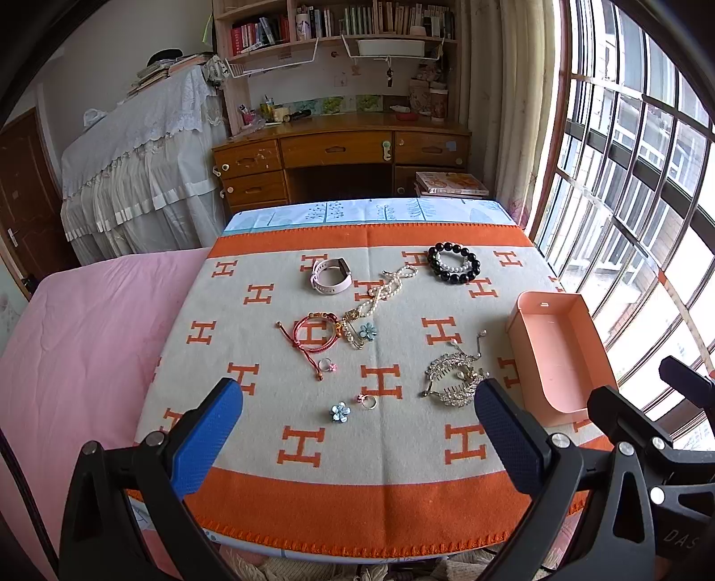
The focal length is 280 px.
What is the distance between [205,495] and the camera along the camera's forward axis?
211 mm

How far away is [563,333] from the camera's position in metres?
0.317

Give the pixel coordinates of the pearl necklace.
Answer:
[384, 293]

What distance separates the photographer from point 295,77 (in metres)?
1.166

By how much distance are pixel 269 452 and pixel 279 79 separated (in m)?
1.767

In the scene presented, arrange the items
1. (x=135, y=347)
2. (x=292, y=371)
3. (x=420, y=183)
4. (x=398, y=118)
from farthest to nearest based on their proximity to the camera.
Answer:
(x=398, y=118) > (x=420, y=183) > (x=135, y=347) > (x=292, y=371)

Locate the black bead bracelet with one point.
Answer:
[454,263]

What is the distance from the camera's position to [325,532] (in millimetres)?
192

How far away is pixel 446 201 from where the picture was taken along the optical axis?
0.596 m

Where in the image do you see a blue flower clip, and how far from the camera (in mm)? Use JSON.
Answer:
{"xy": [340, 411], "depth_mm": 273}

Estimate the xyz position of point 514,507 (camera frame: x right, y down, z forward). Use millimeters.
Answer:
(161, 207, 186)

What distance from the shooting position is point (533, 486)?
54mm

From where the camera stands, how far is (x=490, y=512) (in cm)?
18.8

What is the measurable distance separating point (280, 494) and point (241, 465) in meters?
0.055

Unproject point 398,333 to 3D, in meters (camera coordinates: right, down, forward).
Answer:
(0.056, 0.039, 0.350)

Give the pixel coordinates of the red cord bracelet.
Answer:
[315,333]

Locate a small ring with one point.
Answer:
(368, 401)

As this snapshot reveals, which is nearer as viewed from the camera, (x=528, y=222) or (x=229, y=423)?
(x=229, y=423)

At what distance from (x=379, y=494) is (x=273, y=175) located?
1.276m

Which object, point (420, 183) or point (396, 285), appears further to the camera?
point (420, 183)

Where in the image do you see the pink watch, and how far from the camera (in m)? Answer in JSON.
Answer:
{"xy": [330, 276], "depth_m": 0.432}

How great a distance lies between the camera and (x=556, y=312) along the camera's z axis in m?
0.334

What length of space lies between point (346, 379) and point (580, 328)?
1.130 ft
